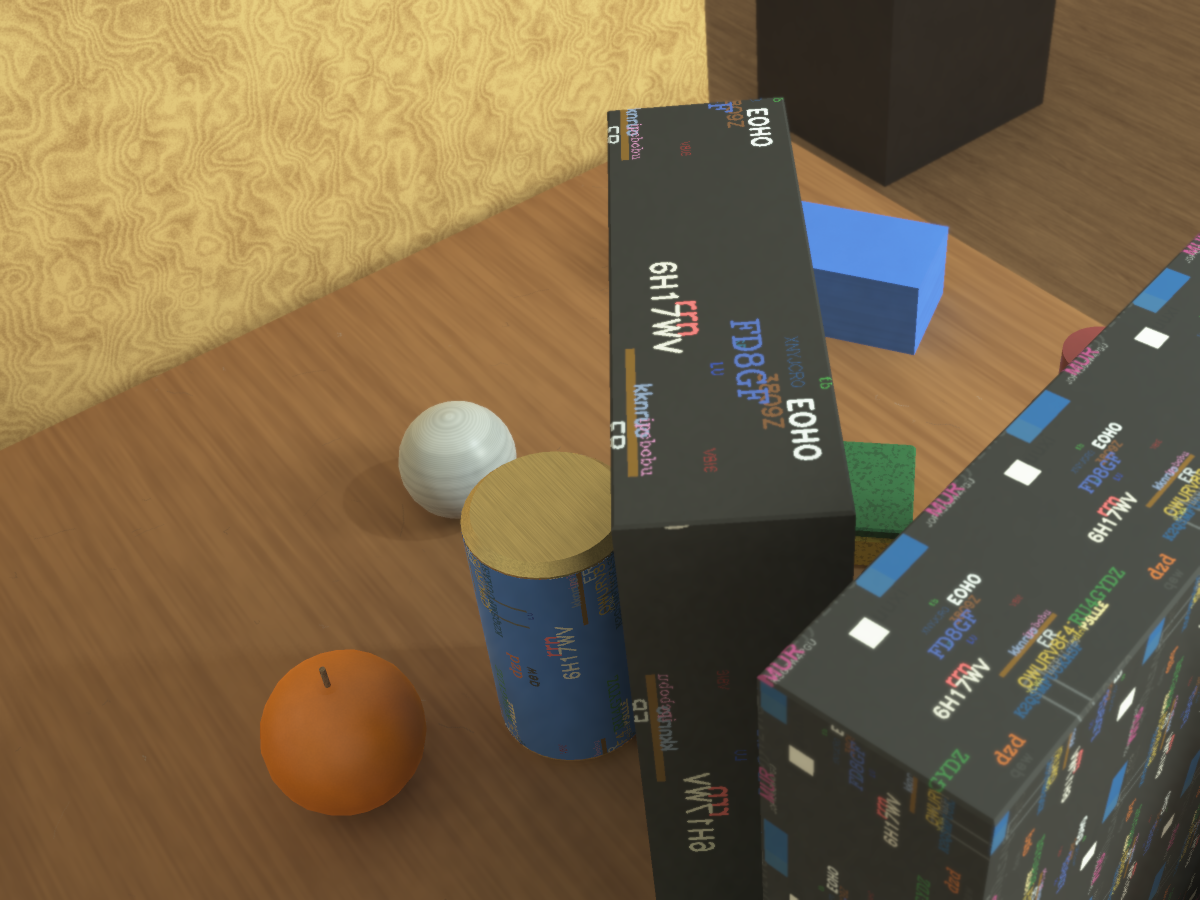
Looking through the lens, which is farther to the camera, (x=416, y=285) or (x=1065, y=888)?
(x=416, y=285)

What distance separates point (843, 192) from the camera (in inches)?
35.70

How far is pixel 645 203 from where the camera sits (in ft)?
1.452

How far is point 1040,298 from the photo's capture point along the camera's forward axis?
818 mm

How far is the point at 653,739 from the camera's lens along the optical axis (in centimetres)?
40.5

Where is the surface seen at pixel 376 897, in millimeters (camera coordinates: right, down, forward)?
(-87, 175, 588)

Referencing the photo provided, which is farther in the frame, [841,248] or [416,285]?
[416,285]

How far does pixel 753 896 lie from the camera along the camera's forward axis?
0.461 m

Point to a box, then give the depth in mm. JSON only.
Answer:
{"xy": [715, 464], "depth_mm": 361}

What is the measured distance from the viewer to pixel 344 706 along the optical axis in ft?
1.911

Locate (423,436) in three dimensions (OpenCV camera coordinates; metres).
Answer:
(-0.082, -0.006, 0.702)

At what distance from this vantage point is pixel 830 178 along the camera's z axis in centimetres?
91.9

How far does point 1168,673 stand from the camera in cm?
32.0

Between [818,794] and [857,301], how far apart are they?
0.513 meters

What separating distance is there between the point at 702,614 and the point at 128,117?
1.775 feet

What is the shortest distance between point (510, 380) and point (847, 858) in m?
0.523

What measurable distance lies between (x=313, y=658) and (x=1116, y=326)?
36.3cm
